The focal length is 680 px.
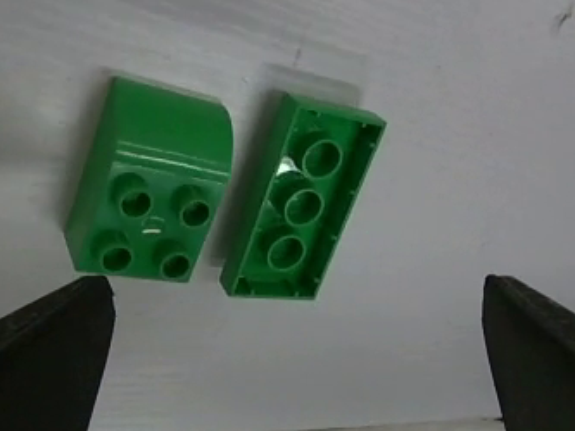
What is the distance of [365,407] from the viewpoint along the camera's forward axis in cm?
28.2

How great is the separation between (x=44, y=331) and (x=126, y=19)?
0.083m

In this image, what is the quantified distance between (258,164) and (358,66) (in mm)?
41

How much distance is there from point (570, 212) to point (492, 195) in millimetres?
49

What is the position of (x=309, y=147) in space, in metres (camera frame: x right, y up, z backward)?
(0.006, 0.019, -0.191)

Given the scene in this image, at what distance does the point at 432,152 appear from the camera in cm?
22.8

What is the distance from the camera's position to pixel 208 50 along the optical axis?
178mm

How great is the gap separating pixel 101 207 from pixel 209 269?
0.055m

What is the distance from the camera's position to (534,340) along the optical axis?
11.2 centimetres

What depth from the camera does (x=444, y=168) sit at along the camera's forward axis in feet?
0.767

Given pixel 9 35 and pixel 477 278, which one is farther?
pixel 477 278

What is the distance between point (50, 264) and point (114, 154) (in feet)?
0.155

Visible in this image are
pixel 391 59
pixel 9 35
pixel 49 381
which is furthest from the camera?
pixel 391 59

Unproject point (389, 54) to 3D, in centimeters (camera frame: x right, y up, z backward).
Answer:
(3.1, 4.8, -20.1)

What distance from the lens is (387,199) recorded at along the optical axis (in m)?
0.230

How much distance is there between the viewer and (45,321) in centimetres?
11.8

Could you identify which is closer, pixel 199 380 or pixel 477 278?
pixel 199 380

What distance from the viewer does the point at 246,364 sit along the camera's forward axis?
0.789ft

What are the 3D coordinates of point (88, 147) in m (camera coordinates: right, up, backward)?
(-0.051, 0.018, -0.178)

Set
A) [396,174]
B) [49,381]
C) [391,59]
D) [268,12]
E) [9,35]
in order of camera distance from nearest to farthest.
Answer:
[49,381], [9,35], [268,12], [391,59], [396,174]

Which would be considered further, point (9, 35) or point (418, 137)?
point (418, 137)

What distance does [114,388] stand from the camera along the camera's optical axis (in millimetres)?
221

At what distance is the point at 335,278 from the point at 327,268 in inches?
0.94
